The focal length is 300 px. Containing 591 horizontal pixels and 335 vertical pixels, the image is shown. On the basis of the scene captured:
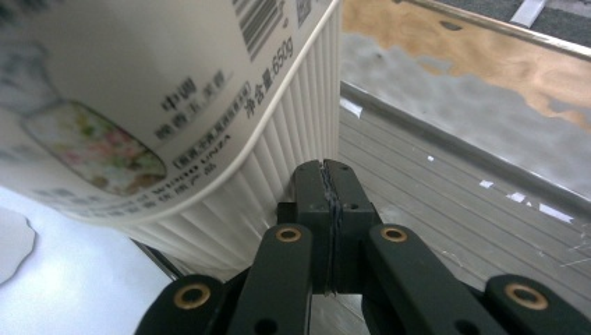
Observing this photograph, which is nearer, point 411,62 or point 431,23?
point 431,23

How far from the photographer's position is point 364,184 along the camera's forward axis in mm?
178

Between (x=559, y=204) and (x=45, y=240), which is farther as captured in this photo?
(x=45, y=240)

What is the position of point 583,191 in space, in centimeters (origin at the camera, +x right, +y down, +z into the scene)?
(15.1, 1.3, 15.7)

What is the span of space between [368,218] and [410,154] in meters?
0.118

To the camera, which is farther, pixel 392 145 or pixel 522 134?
pixel 392 145

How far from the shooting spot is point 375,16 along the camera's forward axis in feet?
0.519

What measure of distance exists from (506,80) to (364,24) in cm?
7.6

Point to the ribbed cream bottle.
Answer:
(174,105)

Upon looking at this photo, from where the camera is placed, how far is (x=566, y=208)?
0.159 m

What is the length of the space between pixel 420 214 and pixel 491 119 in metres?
0.063

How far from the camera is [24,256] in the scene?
183 mm

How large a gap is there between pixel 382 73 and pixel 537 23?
126.8 cm

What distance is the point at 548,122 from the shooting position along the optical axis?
0.464 ft

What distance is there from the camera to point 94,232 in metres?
0.185

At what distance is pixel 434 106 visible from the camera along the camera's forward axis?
0.592ft

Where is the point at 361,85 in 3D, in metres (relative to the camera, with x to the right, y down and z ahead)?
(0.046, -0.055, 0.207)

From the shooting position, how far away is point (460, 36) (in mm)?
136
